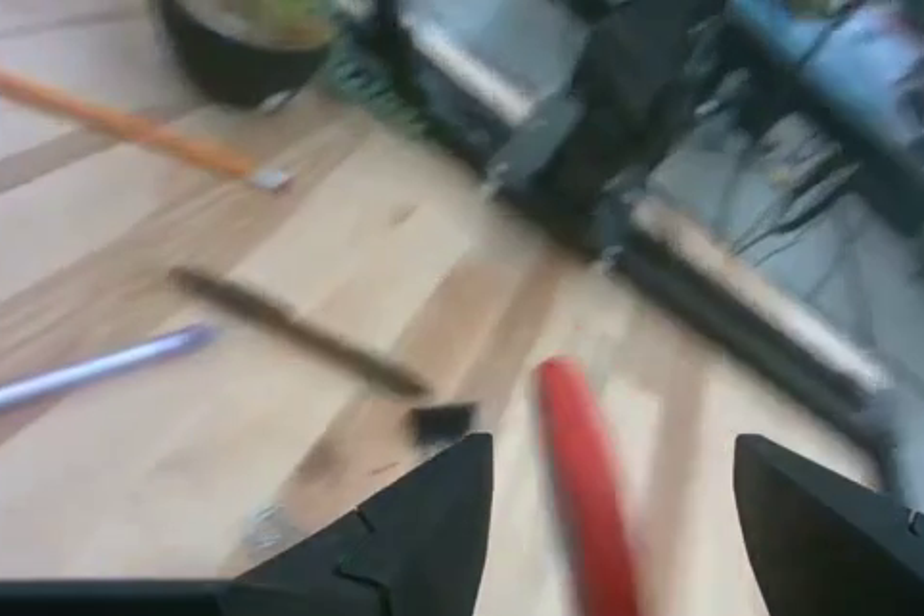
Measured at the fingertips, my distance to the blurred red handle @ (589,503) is 0.7 in.
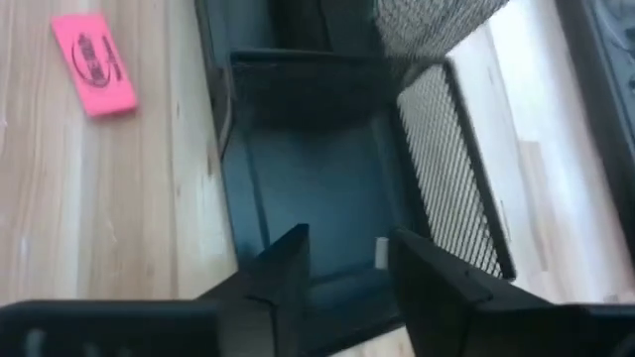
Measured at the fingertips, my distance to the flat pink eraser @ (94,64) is 5.1 in.
